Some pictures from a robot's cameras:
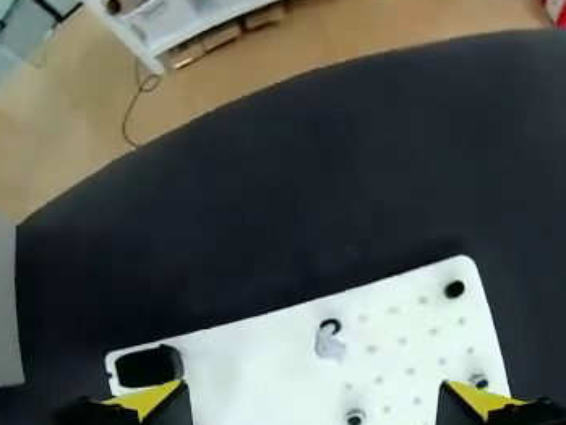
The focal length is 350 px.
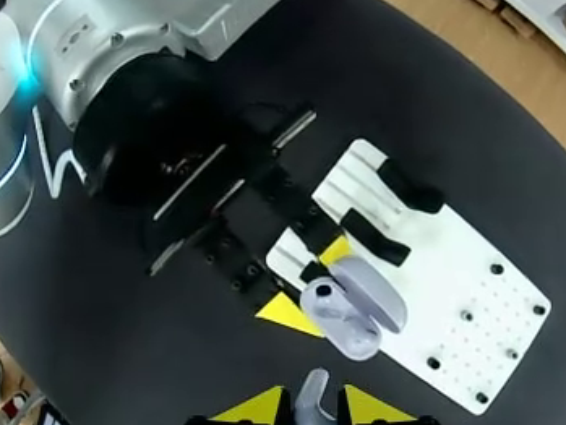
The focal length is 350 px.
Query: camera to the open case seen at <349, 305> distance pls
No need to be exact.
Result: About 16 cm
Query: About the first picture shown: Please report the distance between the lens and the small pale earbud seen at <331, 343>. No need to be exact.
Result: About 17 cm
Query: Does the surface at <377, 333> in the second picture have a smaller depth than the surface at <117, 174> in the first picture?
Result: Yep
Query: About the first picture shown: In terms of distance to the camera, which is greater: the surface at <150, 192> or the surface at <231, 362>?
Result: The surface at <150, 192>
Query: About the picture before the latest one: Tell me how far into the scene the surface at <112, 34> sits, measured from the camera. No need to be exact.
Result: About 190 cm
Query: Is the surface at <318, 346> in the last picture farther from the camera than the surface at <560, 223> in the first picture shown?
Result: Yep
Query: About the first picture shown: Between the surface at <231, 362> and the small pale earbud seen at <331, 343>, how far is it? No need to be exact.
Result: About 8 cm
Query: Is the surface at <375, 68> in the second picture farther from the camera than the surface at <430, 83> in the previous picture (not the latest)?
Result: Yep
